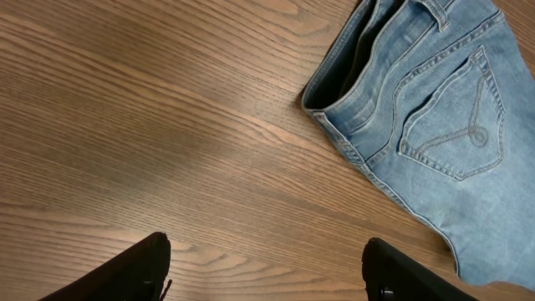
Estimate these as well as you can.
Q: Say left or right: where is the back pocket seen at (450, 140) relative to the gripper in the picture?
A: Right
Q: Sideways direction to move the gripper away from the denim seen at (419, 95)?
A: Left
